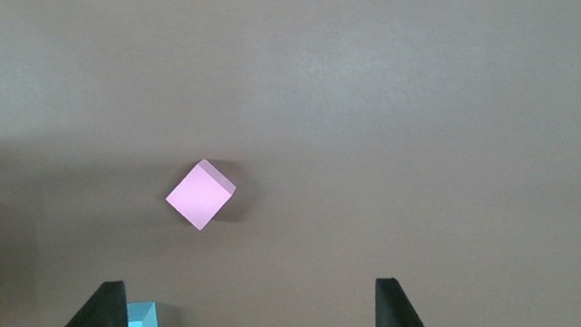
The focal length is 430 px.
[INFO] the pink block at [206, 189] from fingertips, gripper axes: 3.1 in to the left, 2.2 in down and 14.2 in forward
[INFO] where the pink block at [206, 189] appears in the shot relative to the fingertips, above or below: above
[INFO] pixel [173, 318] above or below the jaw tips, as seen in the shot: below
